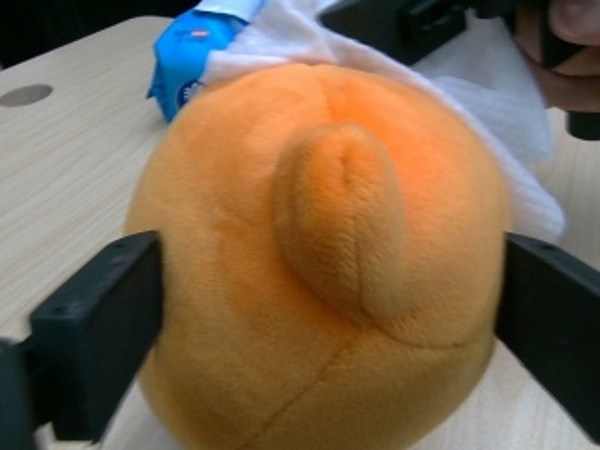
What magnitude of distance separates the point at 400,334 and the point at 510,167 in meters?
0.07

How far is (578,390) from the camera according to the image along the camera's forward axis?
0.07m

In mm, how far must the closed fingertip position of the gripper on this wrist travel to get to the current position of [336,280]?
44

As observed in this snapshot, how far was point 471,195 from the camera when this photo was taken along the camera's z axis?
0.08 m

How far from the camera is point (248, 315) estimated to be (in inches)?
2.98

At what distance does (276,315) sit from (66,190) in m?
0.25

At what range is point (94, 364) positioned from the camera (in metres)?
0.06

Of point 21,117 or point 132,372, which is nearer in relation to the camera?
point 132,372

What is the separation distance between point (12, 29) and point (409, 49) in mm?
2072

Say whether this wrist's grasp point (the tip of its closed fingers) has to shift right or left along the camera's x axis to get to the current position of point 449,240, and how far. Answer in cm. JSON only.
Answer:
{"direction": "right", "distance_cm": 2.1}

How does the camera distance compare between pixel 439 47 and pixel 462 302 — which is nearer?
pixel 462 302

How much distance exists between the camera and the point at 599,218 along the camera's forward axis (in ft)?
0.78

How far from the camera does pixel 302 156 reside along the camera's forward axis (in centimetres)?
7.2

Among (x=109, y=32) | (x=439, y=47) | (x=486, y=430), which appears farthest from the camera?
(x=109, y=32)

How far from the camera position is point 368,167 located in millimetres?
70

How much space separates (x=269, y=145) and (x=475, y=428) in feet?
0.45

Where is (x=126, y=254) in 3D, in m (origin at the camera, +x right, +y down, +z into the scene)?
(-0.032, 0.005, 0.074)

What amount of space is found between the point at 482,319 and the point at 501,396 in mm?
106

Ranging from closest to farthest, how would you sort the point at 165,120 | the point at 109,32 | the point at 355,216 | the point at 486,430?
the point at 355,216 < the point at 486,430 < the point at 165,120 < the point at 109,32

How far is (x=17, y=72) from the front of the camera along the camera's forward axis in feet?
1.41

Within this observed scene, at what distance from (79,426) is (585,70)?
0.19m

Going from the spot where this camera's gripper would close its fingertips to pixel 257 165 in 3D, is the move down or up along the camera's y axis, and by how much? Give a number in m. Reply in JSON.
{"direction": "up", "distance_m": 0.019}

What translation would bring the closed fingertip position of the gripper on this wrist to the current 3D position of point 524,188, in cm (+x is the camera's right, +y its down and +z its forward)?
(5.7, -1.8, 0.2)

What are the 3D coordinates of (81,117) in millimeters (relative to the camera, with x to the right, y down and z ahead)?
(-191, -94, 348)

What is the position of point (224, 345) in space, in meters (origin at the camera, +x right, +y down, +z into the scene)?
(-0.014, 0.023, 0.077)

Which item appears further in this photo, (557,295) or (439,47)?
(439,47)

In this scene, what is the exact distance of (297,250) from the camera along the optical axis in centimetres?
7.2
